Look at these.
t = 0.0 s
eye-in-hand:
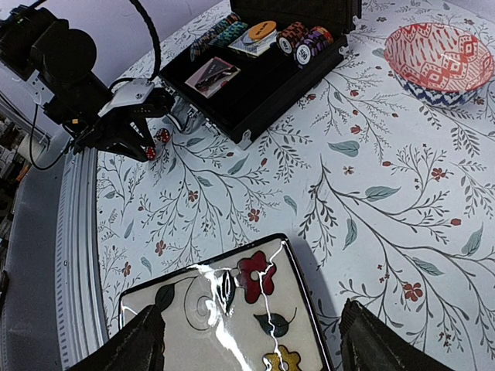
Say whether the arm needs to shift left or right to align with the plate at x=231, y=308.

left

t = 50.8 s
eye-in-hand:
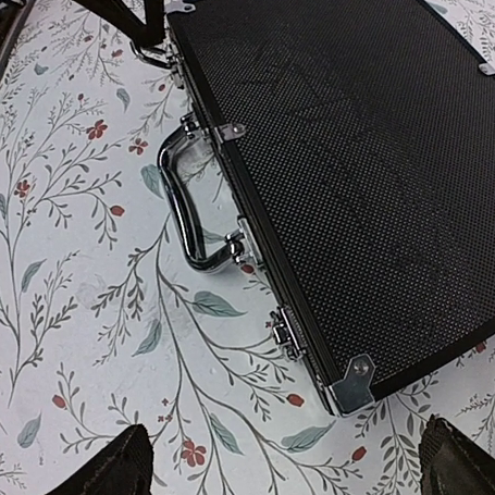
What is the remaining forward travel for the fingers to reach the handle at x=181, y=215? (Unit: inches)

6.0

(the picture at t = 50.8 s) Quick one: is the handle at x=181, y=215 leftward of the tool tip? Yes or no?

Yes

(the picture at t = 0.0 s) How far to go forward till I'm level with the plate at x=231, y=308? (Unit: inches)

3.3

